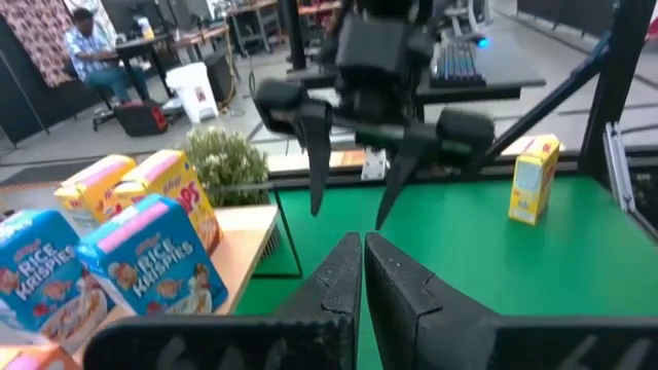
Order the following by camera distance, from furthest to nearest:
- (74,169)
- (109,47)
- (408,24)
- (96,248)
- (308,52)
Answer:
(109,47) → (74,169) → (308,52) → (96,248) → (408,24)

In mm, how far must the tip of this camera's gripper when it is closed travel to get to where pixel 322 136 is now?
164

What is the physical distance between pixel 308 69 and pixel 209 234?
0.87 m

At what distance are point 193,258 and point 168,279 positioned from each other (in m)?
0.03

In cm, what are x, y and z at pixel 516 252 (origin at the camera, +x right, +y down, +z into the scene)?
(28.3, 9.9, 50.7)

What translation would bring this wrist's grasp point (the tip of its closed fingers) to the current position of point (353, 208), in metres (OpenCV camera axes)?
(0.033, 0.022, 0.564)

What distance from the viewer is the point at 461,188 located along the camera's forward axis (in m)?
0.66

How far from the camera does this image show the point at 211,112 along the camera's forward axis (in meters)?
3.96

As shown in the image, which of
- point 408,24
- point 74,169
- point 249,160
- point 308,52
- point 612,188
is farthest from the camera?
point 74,169

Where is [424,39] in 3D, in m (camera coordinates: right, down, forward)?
(0.060, -0.097, 0.216)

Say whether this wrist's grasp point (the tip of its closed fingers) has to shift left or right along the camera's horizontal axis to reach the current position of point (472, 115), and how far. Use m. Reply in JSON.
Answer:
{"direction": "right", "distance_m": 0.094}

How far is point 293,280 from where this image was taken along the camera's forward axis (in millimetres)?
541

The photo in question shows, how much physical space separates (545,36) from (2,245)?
5.69 metres

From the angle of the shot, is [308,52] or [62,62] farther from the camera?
[62,62]

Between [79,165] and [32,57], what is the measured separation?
2.13 metres

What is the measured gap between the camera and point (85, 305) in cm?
32.3

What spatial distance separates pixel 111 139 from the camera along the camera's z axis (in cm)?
391.5

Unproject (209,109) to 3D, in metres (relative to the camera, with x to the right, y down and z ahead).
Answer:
(-1.457, -0.932, 3.943)

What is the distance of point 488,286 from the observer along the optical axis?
18.37 inches

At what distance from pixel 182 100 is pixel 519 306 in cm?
406.0

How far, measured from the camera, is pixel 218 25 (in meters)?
4.86

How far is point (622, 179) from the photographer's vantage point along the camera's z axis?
0.56 m

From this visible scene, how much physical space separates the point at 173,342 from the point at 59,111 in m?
5.91

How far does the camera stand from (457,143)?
25.3 cm

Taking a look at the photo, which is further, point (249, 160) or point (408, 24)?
point (249, 160)

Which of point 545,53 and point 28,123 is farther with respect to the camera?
point 28,123

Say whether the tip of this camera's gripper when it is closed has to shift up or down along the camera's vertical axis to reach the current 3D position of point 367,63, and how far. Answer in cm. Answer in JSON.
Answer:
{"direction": "up", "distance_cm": 10.1}
